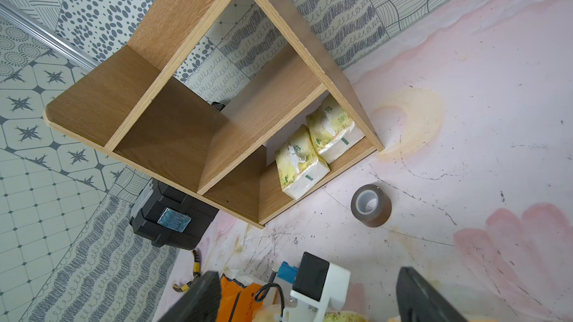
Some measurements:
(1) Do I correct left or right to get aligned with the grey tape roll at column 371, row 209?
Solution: right
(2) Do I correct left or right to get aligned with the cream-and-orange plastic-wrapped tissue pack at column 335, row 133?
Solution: right
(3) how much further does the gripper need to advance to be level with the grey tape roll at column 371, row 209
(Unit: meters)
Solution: 0.209
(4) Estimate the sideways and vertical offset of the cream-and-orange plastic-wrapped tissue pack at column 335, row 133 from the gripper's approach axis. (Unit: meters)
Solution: 0.050 to the right, 0.069 down
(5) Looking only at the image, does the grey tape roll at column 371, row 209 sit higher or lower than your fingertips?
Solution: higher
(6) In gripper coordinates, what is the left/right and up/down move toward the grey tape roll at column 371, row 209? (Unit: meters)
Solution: 0.096 to the right, 0.137 down
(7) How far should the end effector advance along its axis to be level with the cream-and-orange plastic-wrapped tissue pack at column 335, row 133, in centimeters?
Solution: 32.5
